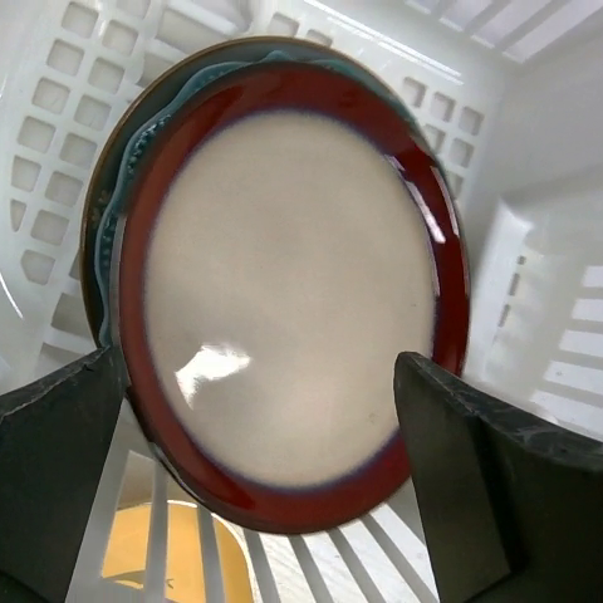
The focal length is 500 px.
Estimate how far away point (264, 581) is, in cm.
18.8
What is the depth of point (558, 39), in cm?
26.9
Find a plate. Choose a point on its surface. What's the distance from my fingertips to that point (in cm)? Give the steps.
Where the fingertips would meet: at (256, 361), depth ≈ 14.9 cm
Plate: at (274, 195), depth ≈ 22.3 cm
Forward = object depth − fingertip depth = 22.3 − 14.9 = 7.4 cm
Right of the fingertips ≈ 0.5 cm
Down from the fingertips ≈ -6.7 cm
Total distance = √(forward² + right² + down²) = √(7.4² + 0.5² + (-6.7)²) = 10.0 cm
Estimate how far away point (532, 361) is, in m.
0.311
